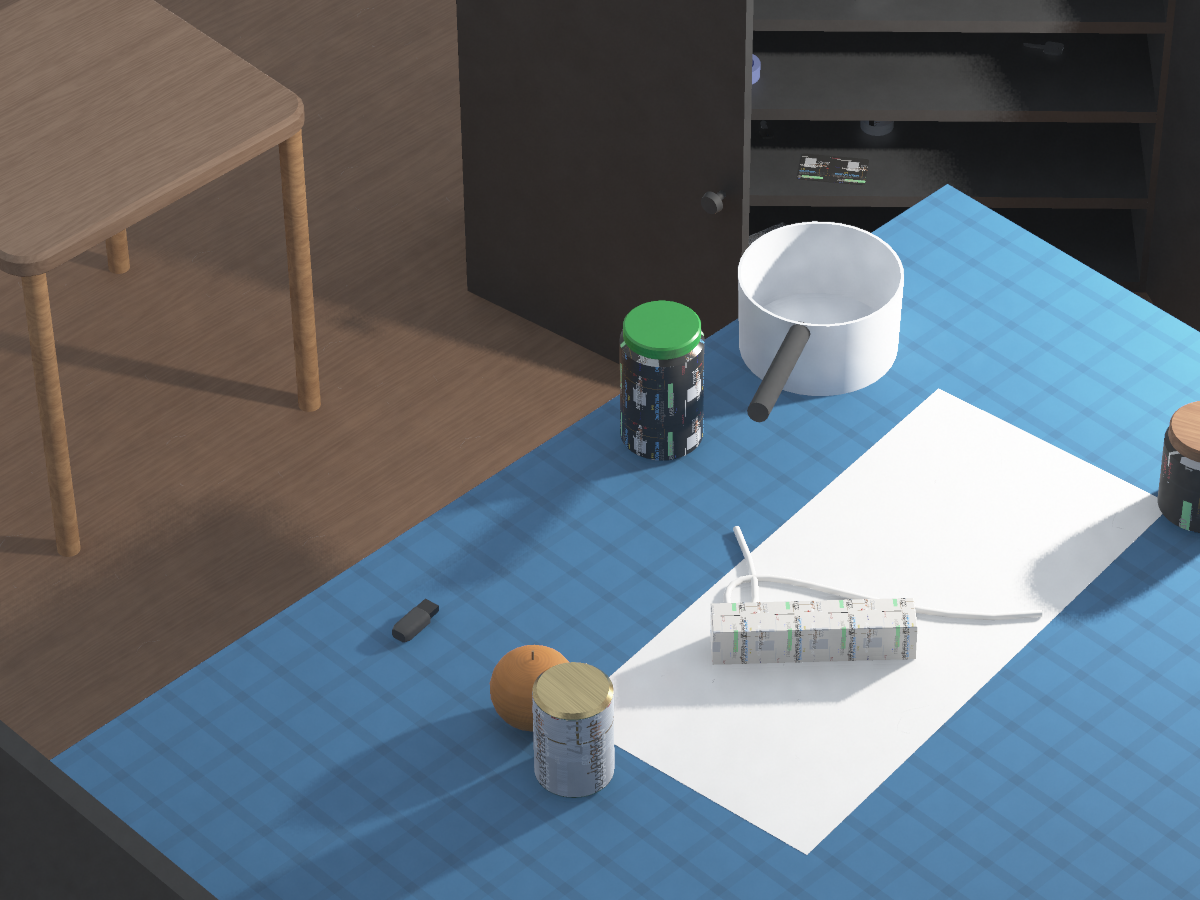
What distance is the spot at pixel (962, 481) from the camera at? About 13.4 ft
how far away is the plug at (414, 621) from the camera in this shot About 12.8 ft
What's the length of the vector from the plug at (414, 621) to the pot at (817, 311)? About 2.0 ft
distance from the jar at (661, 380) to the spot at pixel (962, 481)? About 1.1 ft
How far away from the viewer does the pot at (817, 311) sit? About 14.0 ft
